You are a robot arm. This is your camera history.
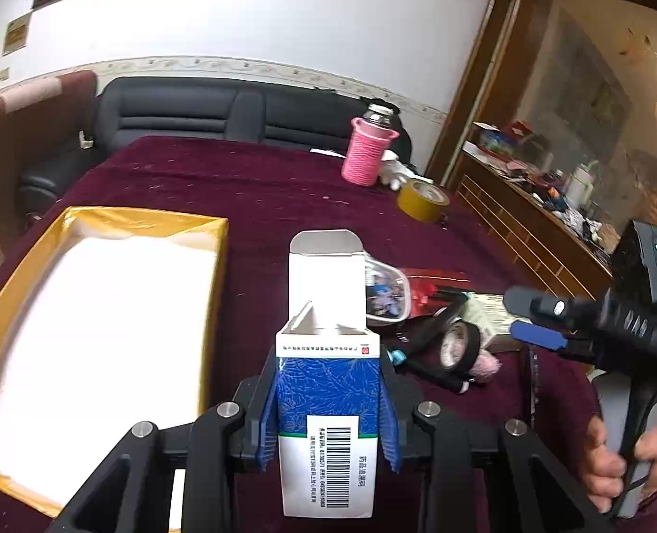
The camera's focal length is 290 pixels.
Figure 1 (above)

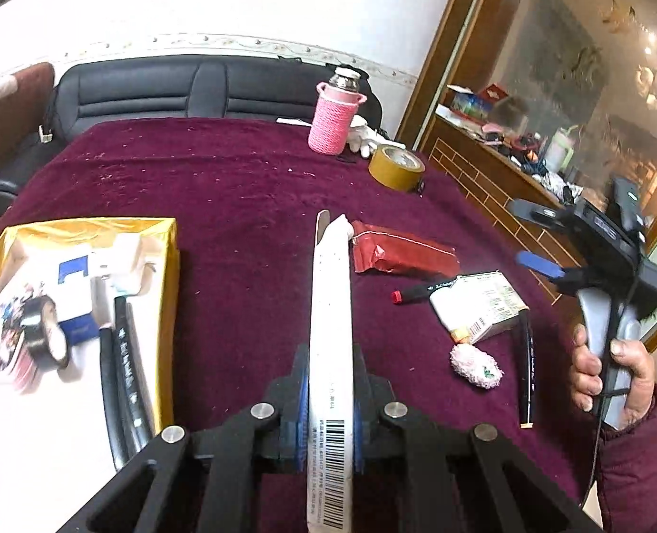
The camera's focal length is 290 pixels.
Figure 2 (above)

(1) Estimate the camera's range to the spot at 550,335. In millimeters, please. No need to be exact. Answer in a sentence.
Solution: From where the picture was taken, the spot at 550,335 is about 353 mm away.
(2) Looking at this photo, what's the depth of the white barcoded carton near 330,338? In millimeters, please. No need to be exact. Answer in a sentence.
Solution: The white barcoded carton near 330,338 is at a depth of 102 mm.
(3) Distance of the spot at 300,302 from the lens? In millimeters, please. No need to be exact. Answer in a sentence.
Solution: The spot at 300,302 appears at a camera distance of 277 mm.
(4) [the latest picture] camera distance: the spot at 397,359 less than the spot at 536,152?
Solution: Yes.
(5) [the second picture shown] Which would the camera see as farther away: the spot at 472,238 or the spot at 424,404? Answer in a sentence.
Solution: Between the spot at 472,238 and the spot at 424,404, the object deeper in the scene is the spot at 472,238.
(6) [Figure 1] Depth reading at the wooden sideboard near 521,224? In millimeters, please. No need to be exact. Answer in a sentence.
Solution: The range from the camera to the wooden sideboard near 521,224 is 1007 mm.
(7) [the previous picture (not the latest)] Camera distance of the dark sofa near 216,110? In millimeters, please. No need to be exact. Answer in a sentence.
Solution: Relative to the camera, the dark sofa near 216,110 sits at a depth of 1257 mm.
